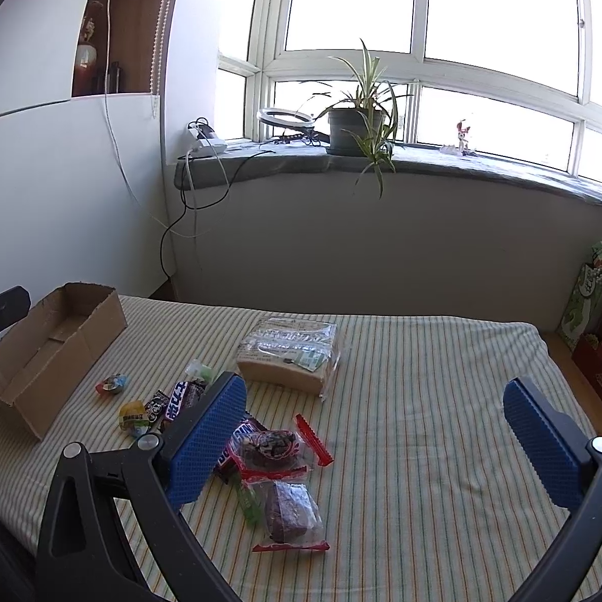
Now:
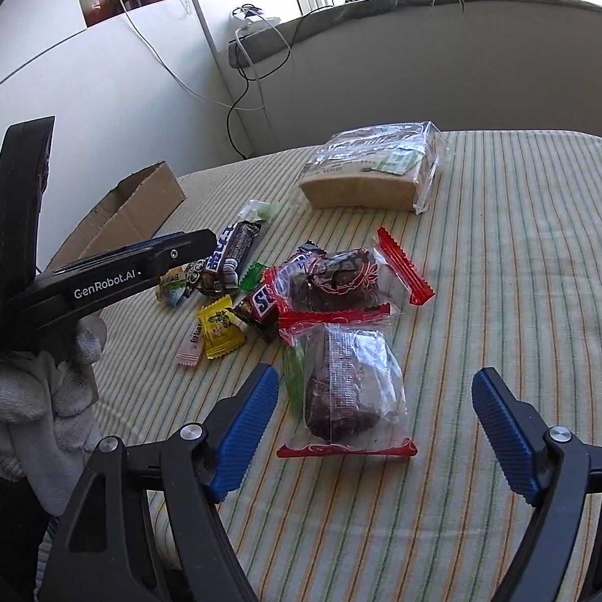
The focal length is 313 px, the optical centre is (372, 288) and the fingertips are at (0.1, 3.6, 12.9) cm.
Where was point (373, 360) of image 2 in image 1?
[301, 500]
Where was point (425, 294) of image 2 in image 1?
[327, 460]
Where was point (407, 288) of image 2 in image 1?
[316, 455]
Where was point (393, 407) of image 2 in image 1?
[315, 525]
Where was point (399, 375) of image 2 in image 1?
[316, 508]
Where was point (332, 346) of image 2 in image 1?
[279, 494]
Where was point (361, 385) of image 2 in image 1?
[297, 514]
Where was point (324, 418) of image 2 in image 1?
[279, 530]
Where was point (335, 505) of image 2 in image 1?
[284, 579]
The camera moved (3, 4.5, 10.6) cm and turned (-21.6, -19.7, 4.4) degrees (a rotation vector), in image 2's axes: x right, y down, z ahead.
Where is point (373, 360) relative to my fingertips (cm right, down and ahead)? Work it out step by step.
In image 1: (301, 500)
Lens distortion: too large to triangulate
Depth by eye ~ 12.4 cm
Right of the camera = (x - centre x) * depth / focal length = (373 - 372) * 12.4 / 313 = 0.0 cm
Down from the camera = (y - centre y) * depth / focal length = (360 - 288) * 12.4 / 313 = 2.9 cm
Offset = (right, down, depth) - fingertips = (0.0, 2.9, 12.4) - (0.1, 3.6, 12.9) = (-0.1, -0.7, -0.5) cm
Between the fingers? yes
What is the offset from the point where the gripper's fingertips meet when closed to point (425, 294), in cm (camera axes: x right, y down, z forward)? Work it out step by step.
In image 1: (327, 460)
Lens distortion: too large to triangulate
Depth by eye ~ 16.3 cm
Right of the camera = (x - centre x) * depth / focal length = (425 - 372) * 16.3 / 313 = 2.8 cm
Down from the camera = (y - centre y) * depth / focal length = (294 - 288) * 16.3 / 313 = 0.3 cm
Offset = (right, down, depth) - fingertips = (2.8, 0.3, 16.3) - (0.1, 3.6, 12.9) = (2.7, -3.3, 3.4) cm
Between the fingers? no
